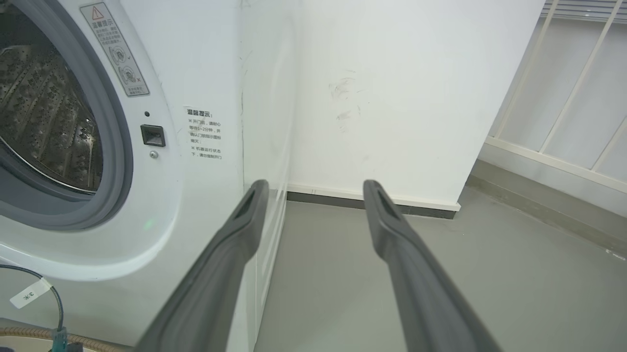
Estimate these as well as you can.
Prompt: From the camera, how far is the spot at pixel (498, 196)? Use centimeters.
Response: The spot at pixel (498, 196) sits about 121.8 cm away.

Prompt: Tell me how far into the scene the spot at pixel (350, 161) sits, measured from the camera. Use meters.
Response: Maybe 0.931 m.

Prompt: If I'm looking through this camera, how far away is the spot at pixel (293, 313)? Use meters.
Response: 0.597 m, roughly.

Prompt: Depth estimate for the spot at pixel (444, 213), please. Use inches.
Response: Close to 39.7 in.

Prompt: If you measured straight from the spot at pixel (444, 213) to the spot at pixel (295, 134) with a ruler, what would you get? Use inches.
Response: About 27.7 in apart.

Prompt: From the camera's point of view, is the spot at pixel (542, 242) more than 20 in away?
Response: yes

